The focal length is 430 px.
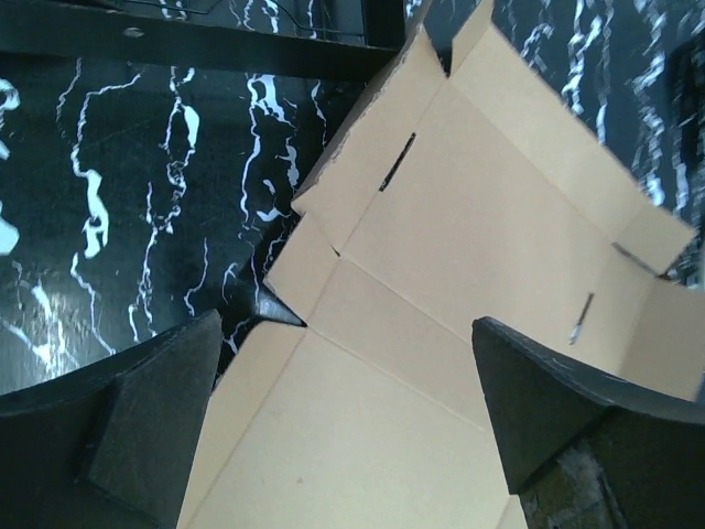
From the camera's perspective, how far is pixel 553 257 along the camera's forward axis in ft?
1.371

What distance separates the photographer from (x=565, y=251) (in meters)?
0.425

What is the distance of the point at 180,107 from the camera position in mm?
279

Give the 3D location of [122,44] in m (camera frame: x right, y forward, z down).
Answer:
(-0.122, 0.225, -0.118)

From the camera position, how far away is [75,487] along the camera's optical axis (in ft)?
0.238

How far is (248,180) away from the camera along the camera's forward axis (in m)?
0.298

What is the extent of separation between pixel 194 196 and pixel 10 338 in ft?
0.434

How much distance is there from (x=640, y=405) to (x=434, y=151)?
314 mm

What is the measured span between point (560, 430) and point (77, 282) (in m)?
0.269

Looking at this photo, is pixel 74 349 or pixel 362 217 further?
pixel 362 217

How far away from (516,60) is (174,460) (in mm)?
411

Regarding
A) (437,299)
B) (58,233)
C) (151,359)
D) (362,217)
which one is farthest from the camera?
(437,299)

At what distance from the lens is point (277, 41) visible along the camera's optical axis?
0.234 metres

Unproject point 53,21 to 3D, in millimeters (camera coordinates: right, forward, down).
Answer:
(-141, 200, -116)

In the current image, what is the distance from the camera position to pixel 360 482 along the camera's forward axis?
0.332 meters

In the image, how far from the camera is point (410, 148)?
13.73 inches

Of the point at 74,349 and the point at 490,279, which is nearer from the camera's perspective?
the point at 74,349

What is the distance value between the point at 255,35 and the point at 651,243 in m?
0.443

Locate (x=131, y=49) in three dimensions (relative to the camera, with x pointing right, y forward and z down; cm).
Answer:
(-12.1, 23.1, -11.9)

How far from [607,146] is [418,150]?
0.241 m

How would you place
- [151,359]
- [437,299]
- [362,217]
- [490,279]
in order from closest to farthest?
[151,359], [362,217], [437,299], [490,279]

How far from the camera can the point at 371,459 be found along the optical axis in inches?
13.21

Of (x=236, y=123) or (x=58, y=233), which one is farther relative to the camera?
(x=236, y=123)
